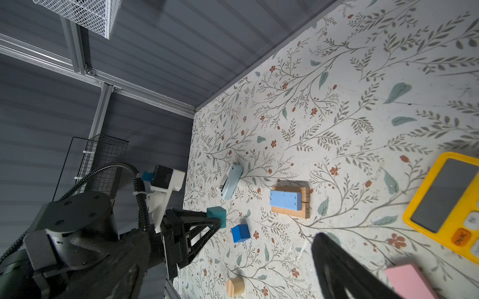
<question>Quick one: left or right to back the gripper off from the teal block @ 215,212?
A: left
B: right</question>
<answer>B</answer>
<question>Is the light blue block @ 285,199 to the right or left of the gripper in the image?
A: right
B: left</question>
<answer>A</answer>
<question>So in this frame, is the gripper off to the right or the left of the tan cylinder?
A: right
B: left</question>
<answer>B</answer>
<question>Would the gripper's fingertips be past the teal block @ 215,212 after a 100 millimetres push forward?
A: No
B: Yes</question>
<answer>A</answer>
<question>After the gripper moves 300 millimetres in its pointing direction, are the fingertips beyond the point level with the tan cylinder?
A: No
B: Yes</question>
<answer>B</answer>
